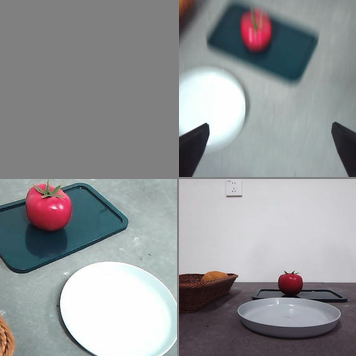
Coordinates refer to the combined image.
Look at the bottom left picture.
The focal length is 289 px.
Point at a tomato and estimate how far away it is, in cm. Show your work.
Pixel: (49, 207)
Opposite edges: (49, 184), (49, 231)
Size in the image = 231 − 184 = 47 px
True size ≈ 8.1 cm
Distance = focal length × true size / size in the image = 289 × 8.1 / 47 = 49.8 cm
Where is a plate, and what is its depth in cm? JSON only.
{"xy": [119, 311], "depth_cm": 45.5}
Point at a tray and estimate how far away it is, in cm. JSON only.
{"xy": [91, 220], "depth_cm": 58.5}
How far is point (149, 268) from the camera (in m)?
0.53
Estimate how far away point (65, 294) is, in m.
0.45
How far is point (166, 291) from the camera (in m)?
0.48
